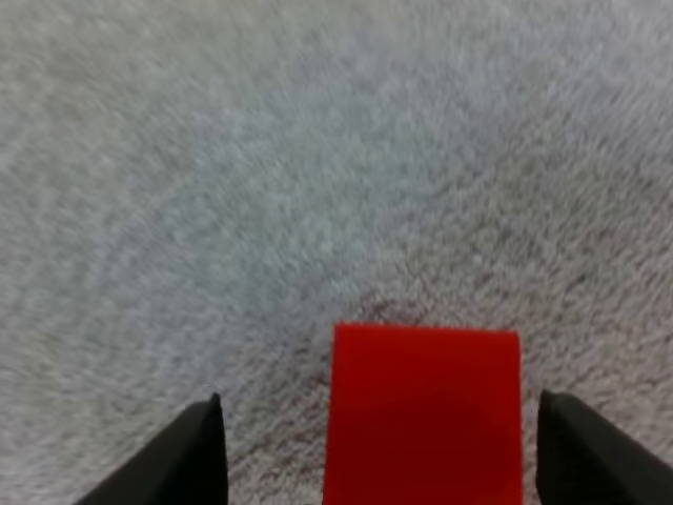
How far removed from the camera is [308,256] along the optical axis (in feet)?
0.573

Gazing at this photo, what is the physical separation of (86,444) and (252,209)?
0.074 meters

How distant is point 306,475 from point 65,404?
0.065 m

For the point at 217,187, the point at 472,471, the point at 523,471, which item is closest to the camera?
the point at 472,471

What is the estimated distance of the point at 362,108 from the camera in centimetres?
18.6

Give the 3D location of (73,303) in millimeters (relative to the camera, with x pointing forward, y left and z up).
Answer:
(173, 73, -11)

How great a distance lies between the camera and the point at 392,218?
177 millimetres

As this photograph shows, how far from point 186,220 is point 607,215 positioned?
0.379 ft

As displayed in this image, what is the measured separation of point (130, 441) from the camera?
163 millimetres

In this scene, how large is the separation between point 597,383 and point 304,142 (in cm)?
10.2

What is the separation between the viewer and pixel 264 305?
171 millimetres

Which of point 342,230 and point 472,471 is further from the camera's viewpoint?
point 342,230

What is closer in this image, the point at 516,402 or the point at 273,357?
the point at 516,402

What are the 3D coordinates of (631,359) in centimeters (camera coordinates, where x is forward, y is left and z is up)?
(16.6, -7.4, -2.5)

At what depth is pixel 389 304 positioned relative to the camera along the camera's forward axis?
0.561 ft

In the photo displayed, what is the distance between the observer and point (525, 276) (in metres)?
0.172

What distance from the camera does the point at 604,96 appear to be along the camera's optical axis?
0.608 feet

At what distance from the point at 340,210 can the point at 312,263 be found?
17 mm

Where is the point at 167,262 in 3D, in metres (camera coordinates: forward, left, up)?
(0.175, 0.048, 0.000)

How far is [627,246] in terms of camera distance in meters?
0.174

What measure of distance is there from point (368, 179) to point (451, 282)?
3.7 cm

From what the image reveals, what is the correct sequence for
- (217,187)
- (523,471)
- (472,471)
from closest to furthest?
1. (472,471)
2. (523,471)
3. (217,187)

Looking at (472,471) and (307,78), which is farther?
(307,78)
